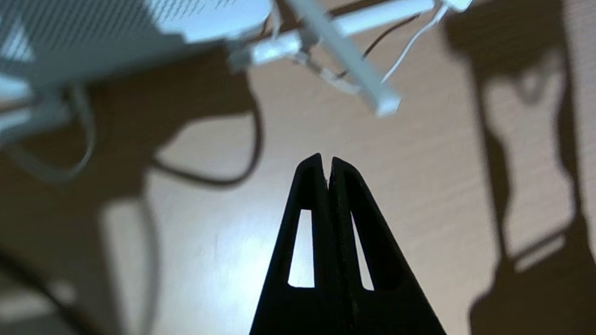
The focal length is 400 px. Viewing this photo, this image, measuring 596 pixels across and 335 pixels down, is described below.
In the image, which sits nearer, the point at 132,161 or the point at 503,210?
the point at 132,161

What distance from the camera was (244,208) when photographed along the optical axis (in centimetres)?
32.9

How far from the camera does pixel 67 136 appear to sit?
0.974 feet

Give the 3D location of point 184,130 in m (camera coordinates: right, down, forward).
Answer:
(-0.092, -0.029, 0.318)

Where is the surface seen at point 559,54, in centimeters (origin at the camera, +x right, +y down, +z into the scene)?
(26.2, -11.2, 39.8)

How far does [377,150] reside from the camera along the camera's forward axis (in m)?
0.356

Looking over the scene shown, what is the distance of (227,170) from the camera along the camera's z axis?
0.326 meters

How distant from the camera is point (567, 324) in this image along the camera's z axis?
39.8 cm

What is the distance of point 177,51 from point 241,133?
81 millimetres

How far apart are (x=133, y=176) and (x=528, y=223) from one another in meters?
0.372

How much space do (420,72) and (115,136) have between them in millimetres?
270

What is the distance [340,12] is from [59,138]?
0.822 ft

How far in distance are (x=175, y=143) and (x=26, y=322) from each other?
0.590ft

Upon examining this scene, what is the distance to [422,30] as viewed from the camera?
362 mm

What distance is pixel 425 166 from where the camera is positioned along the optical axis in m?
0.366

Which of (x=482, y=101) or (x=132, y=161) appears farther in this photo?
(x=482, y=101)

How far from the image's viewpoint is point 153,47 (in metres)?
0.270

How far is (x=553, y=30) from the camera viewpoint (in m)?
0.397

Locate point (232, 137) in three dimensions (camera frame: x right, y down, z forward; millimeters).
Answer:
(-54, -25, 327)

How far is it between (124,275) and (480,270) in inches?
12.79
